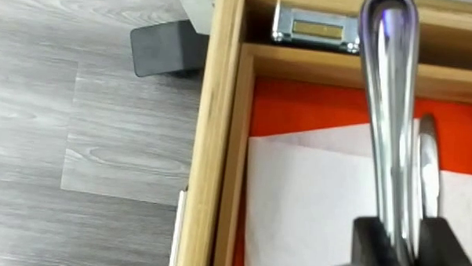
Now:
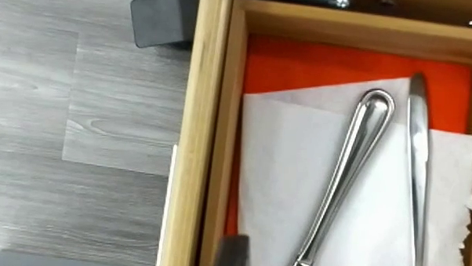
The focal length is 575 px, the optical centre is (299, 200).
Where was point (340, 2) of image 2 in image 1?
[351, 48]
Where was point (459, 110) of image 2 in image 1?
[469, 151]
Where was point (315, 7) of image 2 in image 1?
[325, 52]
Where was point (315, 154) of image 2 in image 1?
[324, 198]
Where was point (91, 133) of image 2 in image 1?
[90, 162]
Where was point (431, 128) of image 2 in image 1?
[442, 169]
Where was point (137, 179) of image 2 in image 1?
[135, 207]
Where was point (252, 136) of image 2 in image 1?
[260, 181]
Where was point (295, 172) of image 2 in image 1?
[303, 216]
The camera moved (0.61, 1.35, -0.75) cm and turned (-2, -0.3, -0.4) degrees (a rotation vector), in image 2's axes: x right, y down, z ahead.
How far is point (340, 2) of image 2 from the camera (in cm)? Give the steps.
In image 1: (351, 48)
Lens distortion: small
With the camera's turn undone = (351, 48) rotated by (2, 0.3, 0.4) degrees = (356, 27)
Parallax in y = 27 − 2 = 25 px
Pixels from centre = 27 − 200 = -173 px
Depth = (focal length × move down − pixels from centre × move ahead) / parallax = (575 × 1.35 − (-173) × (-0.75)) / 25 = (776.25 − 129.75) / 25 = 646.5 / 25 = 25.9 cm
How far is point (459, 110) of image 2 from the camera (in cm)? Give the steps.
In image 1: (469, 151)
Lens distortion: small
With the camera's turn undone = (469, 151) rotated by (2, 0.3, 0.4) degrees = (473, 132)
Parallax in y = 132 − 110 = 22 px
Pixels from centre = 132 − 200 = -68 px
Depth = (focal length × move down − pixels from centre × move ahead) / parallax = (575 × 1.35 − (-68) × (-0.75)) / 22 = (776.25 − 51) / 22 = 725.25 / 22 = 33.0 cm
